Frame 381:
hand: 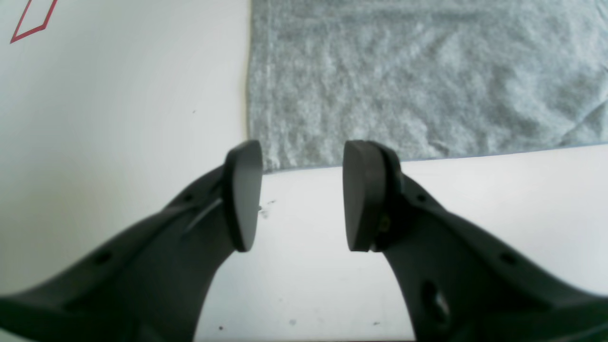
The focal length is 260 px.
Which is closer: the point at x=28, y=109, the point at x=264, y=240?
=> The point at x=264, y=240.
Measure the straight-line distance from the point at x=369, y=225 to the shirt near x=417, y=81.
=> About 18.9 centimetres.
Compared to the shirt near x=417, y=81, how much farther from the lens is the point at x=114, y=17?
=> About 9.1 centimetres.
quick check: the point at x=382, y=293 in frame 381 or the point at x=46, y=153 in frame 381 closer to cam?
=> The point at x=382, y=293 in frame 381.
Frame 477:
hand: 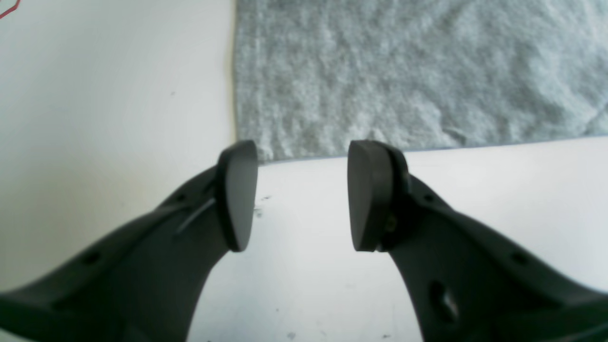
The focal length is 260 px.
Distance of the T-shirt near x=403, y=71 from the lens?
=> About 20.0 centimetres.
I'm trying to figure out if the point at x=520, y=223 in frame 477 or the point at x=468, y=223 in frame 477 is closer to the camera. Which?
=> The point at x=468, y=223 in frame 477.
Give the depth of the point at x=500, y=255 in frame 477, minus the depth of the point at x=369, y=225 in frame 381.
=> -3.1 centimetres.
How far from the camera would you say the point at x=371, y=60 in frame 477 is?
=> About 20.6 centimetres.
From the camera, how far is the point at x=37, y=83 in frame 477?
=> About 24.4 centimetres.
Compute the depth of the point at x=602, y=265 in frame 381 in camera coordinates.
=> About 17.0 centimetres.
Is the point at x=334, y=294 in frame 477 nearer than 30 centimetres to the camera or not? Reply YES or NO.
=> YES.
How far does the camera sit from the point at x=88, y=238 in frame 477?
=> About 19.8 centimetres.
